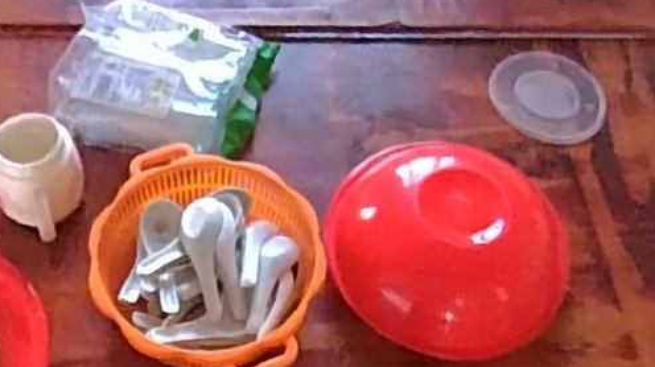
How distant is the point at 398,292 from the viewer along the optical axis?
0.836 m

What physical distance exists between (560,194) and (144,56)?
502mm

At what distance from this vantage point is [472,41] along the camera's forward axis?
107.1cm

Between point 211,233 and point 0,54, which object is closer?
point 211,233

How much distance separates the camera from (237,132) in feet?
3.081

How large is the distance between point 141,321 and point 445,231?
306mm

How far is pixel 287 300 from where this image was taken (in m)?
0.803

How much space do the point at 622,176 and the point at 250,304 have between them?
0.472 metres

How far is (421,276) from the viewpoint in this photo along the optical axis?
2.736 ft

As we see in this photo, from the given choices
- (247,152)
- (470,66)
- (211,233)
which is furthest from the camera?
(470,66)

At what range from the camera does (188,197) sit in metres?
0.839

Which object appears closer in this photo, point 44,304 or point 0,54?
point 44,304

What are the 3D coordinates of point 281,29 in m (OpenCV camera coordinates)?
(-0.059, -0.198, 1.068)

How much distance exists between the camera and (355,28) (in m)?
1.066

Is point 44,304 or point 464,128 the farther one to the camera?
point 464,128

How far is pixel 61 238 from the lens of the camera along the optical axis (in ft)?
2.852

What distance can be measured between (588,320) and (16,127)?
0.611 metres

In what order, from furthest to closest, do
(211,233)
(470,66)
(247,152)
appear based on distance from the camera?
(470,66) > (247,152) > (211,233)

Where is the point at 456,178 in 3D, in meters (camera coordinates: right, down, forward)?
(0.129, -0.005, 0.839)

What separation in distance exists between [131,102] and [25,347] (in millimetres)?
287

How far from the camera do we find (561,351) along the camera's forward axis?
0.841 metres

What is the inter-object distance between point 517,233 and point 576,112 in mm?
264

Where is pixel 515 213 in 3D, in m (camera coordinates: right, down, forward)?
(0.187, 0.029, 0.834)
